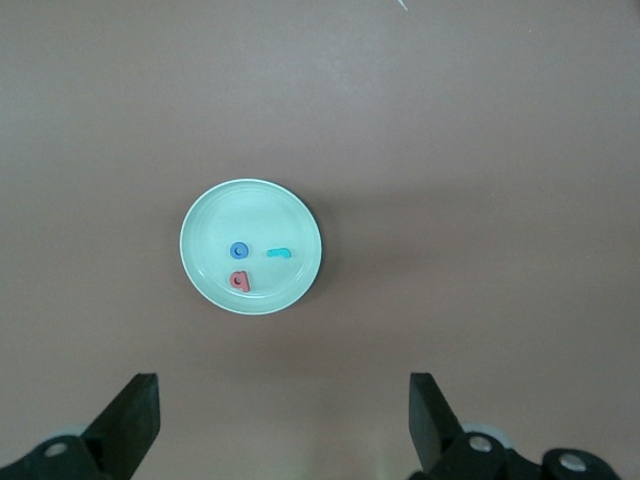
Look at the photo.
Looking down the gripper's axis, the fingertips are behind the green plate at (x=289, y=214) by 44 cm.
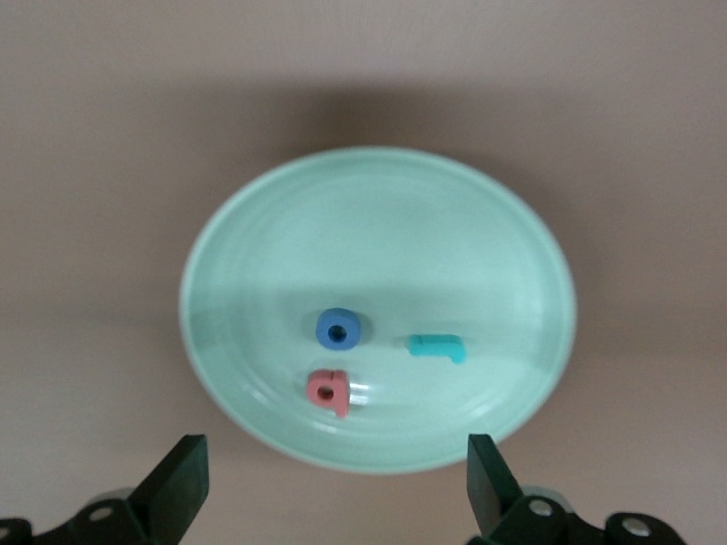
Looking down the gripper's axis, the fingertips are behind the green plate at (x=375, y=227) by 7 cm.
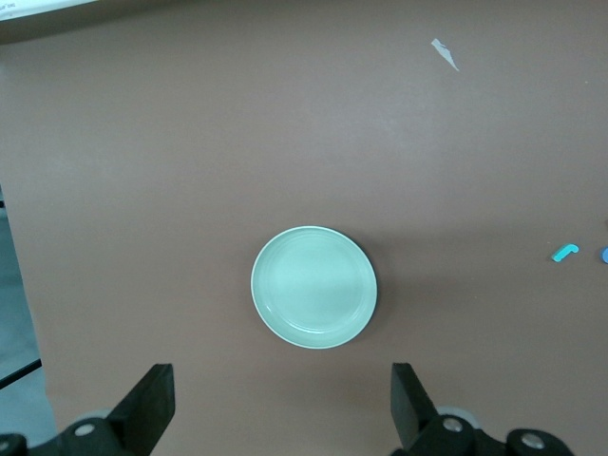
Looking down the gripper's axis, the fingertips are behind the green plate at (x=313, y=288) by 42 cm.
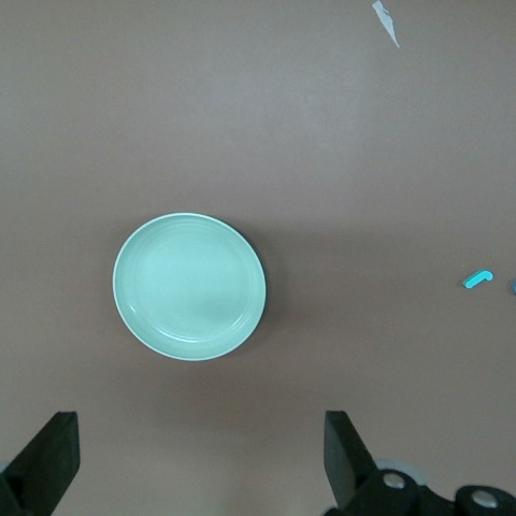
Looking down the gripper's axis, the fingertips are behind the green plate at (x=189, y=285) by 39 cm.
